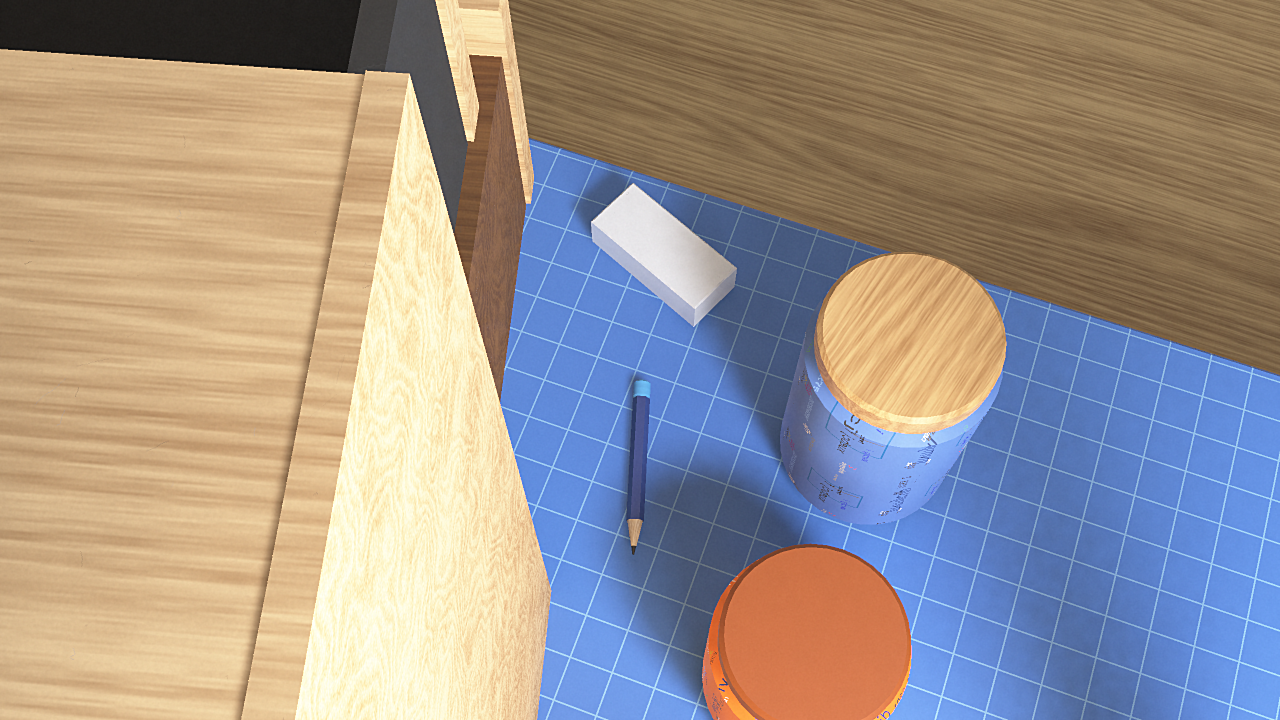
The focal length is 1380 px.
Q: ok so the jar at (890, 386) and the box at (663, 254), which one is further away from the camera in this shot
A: box
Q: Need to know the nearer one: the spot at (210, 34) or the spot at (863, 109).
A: spot at (210, 34)
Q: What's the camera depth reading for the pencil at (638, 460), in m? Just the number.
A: 0.653
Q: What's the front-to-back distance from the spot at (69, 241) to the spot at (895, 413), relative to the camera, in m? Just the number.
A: 0.282
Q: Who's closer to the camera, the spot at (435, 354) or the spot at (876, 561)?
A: spot at (435, 354)
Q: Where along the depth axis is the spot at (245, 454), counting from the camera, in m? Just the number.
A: 0.228
